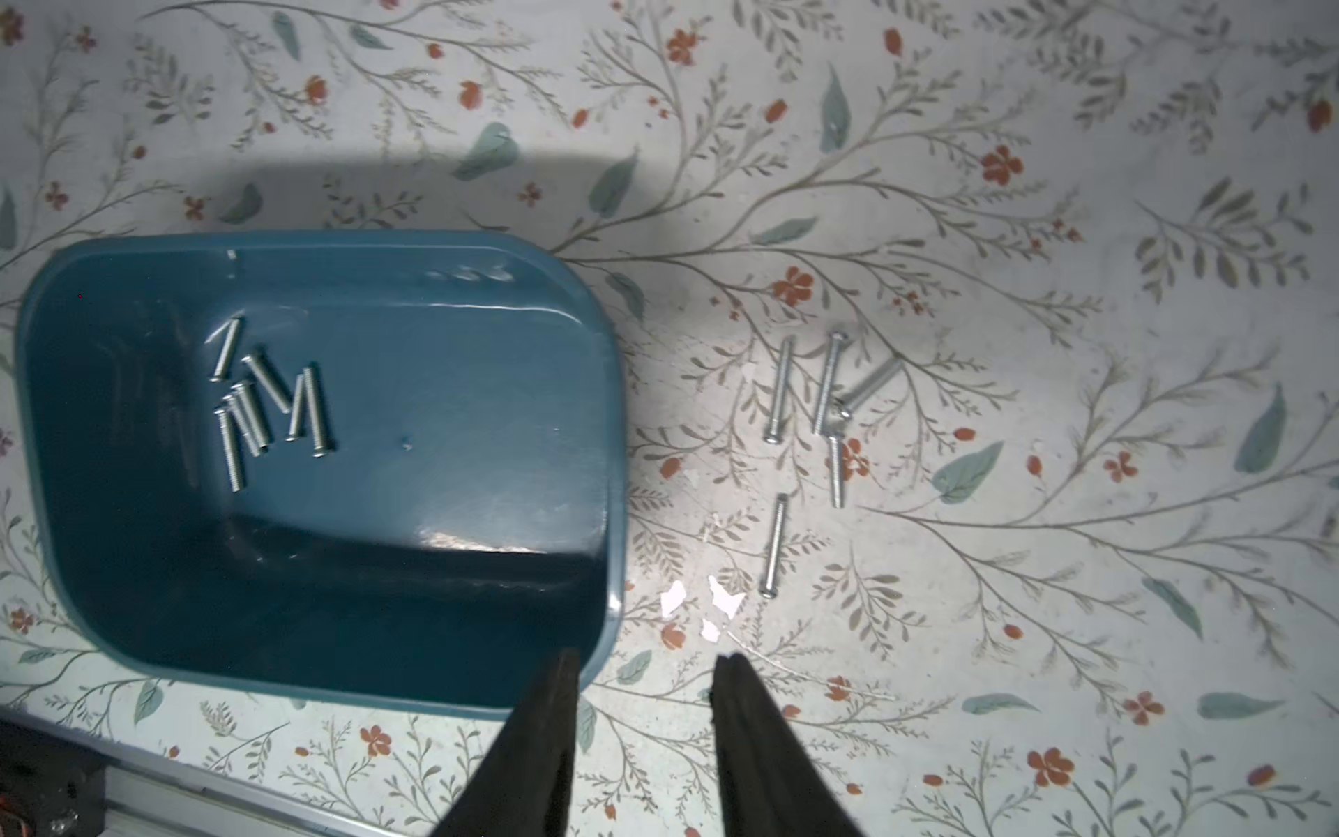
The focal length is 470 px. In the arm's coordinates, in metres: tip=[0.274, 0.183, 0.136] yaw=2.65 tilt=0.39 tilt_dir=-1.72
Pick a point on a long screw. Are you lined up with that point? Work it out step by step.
Long screw: pixel (778, 515)
Going straight down, the gripper lands at: (692, 496)
Gap right in the image ~ 0.040 m
Gap up in the image ~ -0.006 m
Image right, in the arm's axes = (cos(yaw), sin(yaw)) = (cos(2.65), sin(2.65)) = (-0.882, 0.472)
Image up, in the arm's axes = (-sin(yaw), cos(yaw)) = (-0.472, -0.882)
Move = gap right * image right + gap up * image up = 0.040 * (-0.882, 0.472) + (-0.006) * (-0.472, -0.882) = (-0.032, 0.024) m
Goal = tip + move = (0.274, 0.183) + (-0.032, 0.024) = (0.242, 0.207) m
Length of the move = sqrt((-0.032)**2 + 0.024**2) = 0.040 m
Lined up (within 0.02 m)? 0.040 >= 0.02, so no
